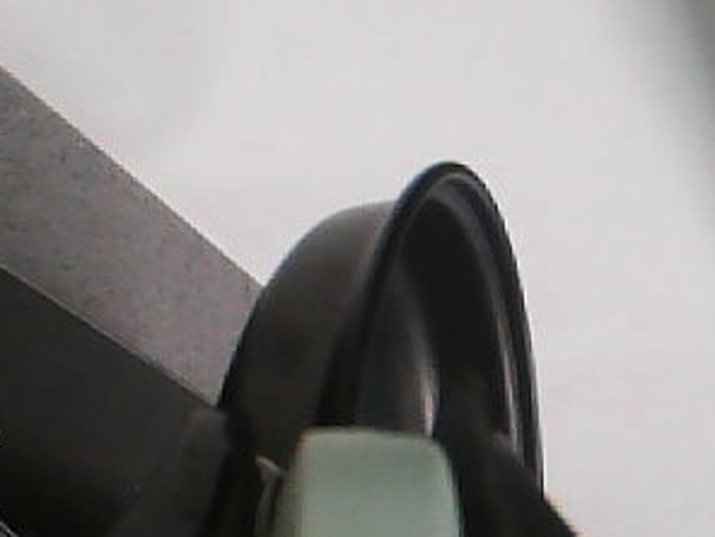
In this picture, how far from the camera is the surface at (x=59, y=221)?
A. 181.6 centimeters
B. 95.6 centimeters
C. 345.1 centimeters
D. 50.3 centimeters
D
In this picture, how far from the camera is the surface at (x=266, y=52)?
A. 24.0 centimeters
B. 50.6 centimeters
B
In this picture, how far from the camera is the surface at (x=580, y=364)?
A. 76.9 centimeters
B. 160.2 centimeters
A
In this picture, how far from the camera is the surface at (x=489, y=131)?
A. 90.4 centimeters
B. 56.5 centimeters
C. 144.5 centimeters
B
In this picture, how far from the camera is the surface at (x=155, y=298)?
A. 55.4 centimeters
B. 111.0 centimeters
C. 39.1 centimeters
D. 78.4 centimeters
A
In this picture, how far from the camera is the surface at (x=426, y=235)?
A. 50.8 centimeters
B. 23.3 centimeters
B
